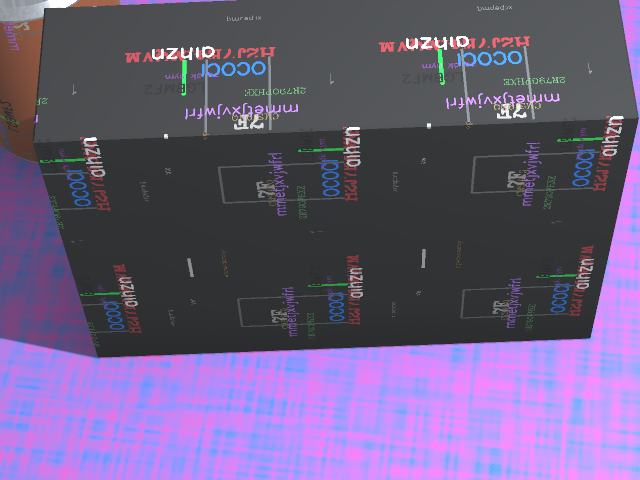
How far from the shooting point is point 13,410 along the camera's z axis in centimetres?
68.9

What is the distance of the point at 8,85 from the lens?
707mm

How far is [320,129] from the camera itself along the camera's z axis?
568 millimetres

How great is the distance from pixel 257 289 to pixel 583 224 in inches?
5.29

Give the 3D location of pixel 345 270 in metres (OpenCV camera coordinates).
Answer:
(0.010, 0.012, 0.646)

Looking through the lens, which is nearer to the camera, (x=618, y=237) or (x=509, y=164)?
(x=509, y=164)

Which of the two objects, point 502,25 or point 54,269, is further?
point 54,269

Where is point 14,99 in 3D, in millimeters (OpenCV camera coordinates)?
(-136, -62, 715)

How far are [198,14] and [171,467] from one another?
0.194 metres

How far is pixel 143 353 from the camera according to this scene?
699mm

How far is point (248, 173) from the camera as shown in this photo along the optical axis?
58.8cm

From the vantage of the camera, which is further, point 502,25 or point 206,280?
point 206,280

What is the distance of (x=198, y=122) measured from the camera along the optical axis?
57.1 centimetres

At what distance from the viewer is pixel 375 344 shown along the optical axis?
27.46 inches

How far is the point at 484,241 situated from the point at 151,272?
0.133 m

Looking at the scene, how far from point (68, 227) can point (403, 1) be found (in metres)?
0.153

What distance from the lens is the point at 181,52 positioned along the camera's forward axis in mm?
588
